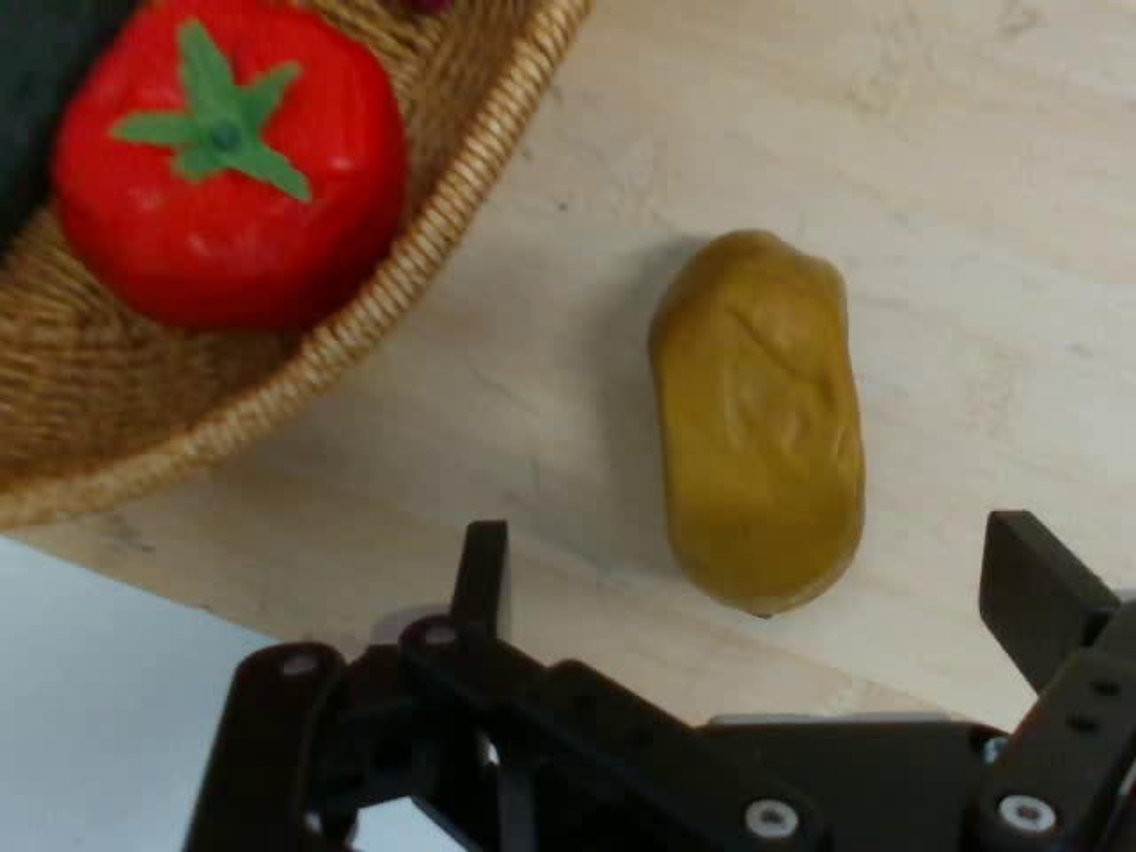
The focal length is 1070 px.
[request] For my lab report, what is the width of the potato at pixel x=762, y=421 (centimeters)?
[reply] 4.5 centimeters
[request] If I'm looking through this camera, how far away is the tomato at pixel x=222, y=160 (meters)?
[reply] 0.229 meters
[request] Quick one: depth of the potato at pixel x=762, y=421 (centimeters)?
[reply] 23.9 centimeters
